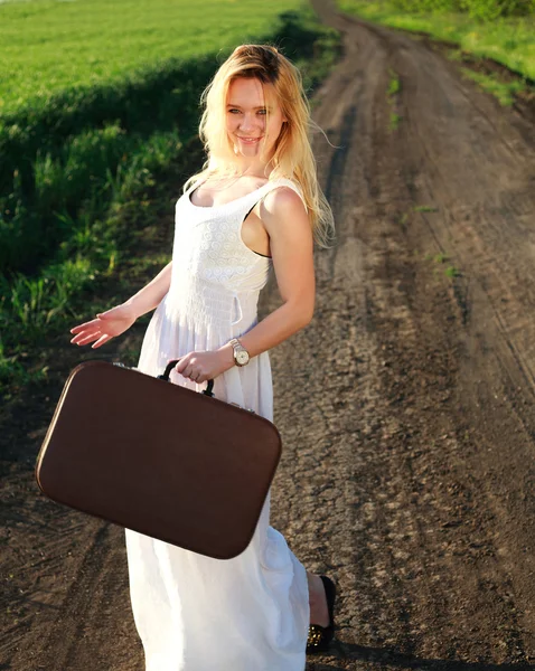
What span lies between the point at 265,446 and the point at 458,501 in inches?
74.8

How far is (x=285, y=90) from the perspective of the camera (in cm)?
249

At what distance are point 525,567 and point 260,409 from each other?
1.45m

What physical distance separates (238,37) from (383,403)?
768 inches

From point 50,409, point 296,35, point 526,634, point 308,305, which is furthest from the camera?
point 296,35

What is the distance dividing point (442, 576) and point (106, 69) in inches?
448

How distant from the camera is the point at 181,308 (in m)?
2.66

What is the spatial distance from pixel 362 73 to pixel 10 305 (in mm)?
13646

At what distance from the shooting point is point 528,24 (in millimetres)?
25234

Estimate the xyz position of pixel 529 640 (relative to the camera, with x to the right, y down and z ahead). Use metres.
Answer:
(0.91, 1.05, 3.09)

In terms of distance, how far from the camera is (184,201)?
2.69m

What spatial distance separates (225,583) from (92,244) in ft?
17.5

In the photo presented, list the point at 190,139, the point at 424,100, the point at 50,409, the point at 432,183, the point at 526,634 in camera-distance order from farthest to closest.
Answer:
the point at 424,100, the point at 190,139, the point at 432,183, the point at 50,409, the point at 526,634

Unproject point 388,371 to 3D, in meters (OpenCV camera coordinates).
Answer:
(0.74, 0.22, 5.42)

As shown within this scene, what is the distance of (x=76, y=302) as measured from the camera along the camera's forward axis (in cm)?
641

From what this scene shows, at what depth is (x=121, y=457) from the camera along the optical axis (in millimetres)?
2342

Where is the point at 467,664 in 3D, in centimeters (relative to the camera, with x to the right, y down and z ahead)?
(67, 110, 299)

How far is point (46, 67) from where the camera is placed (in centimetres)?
1314

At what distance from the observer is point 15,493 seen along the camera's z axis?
419 centimetres

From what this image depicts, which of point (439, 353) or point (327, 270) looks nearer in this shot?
point (439, 353)

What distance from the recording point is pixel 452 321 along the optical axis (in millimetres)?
6098

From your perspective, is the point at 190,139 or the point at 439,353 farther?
the point at 190,139

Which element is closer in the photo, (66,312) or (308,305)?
(308,305)
